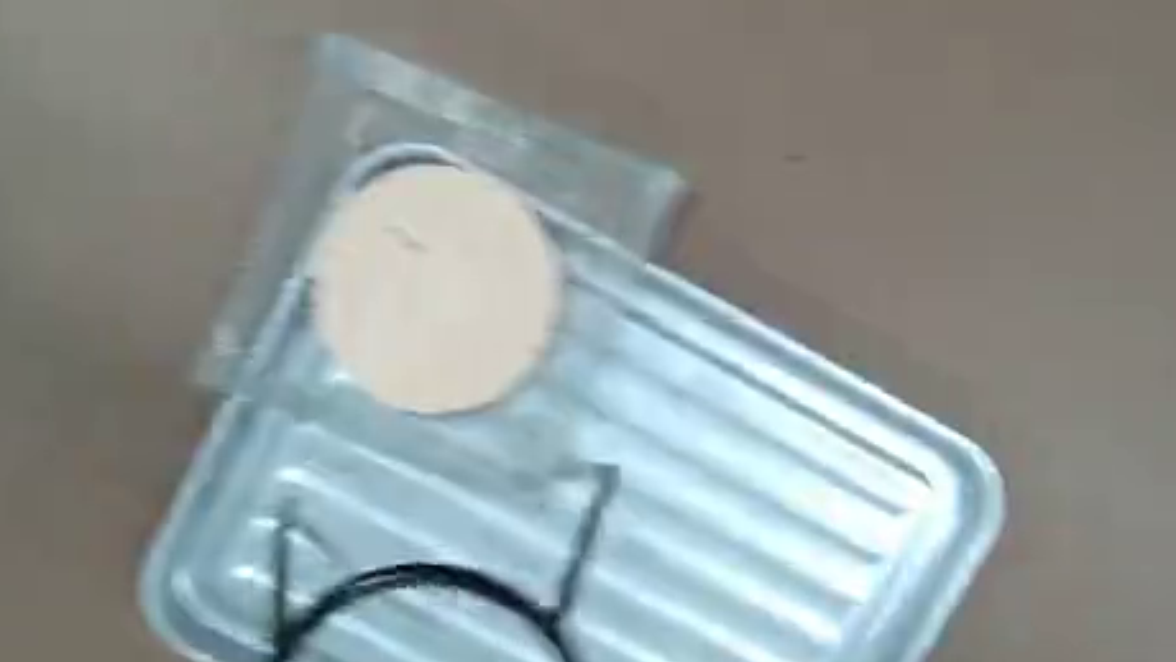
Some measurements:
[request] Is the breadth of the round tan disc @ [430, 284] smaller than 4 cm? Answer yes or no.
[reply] no
